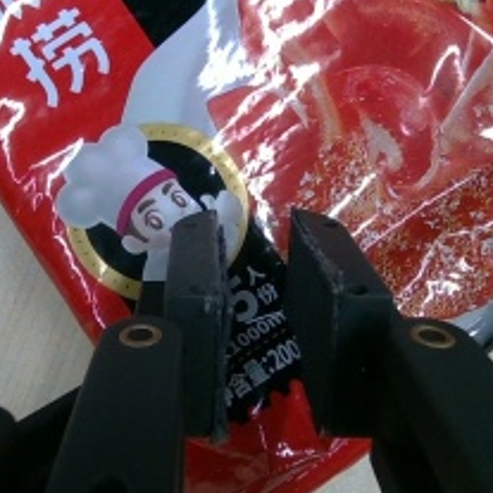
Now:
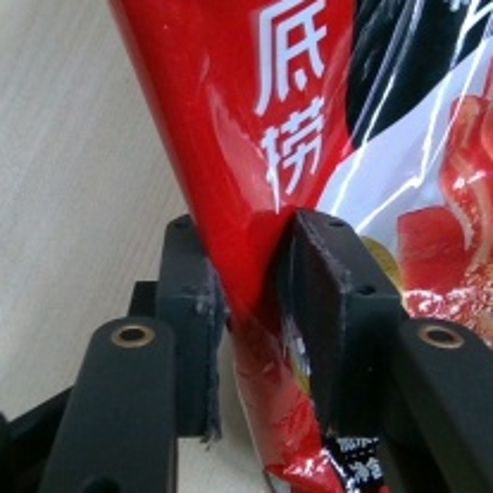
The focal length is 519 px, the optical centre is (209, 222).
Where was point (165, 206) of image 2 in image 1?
hidden
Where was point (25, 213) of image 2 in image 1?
out of view
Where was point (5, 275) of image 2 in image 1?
out of view
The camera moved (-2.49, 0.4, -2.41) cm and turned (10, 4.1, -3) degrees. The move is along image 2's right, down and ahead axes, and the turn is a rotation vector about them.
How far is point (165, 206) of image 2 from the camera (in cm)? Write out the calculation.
Same point in image 1: hidden, so can't triangulate
Estimated depth ≈ 16.3 cm
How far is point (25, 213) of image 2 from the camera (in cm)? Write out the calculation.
Same point in image 1: out of view, so can't triangulate
Estimated depth ≈ 15.4 cm
